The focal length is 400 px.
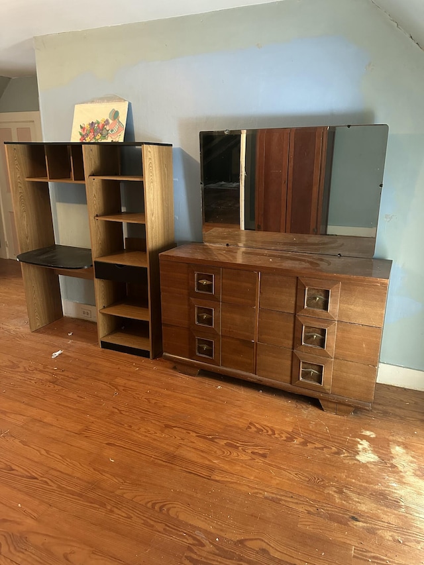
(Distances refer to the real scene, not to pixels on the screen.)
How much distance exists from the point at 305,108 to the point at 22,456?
7.86 ft

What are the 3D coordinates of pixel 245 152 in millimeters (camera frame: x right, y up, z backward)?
(205, 798, -2441)

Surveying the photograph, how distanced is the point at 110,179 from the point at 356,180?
153cm

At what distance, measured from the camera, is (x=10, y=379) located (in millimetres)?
2572

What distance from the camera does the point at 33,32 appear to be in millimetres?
2889

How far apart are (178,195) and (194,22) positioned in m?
1.06

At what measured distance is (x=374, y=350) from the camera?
2.03 metres

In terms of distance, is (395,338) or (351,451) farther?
(395,338)

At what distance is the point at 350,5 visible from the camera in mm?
2113

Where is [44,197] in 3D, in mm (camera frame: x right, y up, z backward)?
(-1378, 698, -3287)

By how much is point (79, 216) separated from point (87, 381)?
1423 mm

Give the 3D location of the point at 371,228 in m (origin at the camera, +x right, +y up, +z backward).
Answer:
(0.90, 0.30, -2.25)

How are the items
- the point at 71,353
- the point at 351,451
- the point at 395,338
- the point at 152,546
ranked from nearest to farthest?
the point at 152,546, the point at 351,451, the point at 395,338, the point at 71,353

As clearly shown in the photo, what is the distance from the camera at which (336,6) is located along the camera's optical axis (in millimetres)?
2143

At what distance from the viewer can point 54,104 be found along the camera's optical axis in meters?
3.10

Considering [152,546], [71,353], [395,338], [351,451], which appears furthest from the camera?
[71,353]

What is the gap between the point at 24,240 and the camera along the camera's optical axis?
3174mm

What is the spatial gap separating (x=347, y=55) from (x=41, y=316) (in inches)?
114

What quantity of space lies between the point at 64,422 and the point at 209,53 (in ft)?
7.70

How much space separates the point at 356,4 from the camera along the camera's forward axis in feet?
6.89

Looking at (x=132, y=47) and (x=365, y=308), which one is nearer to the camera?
(x=365, y=308)

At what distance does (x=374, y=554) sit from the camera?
1.44 m

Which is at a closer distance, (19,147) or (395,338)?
(395,338)
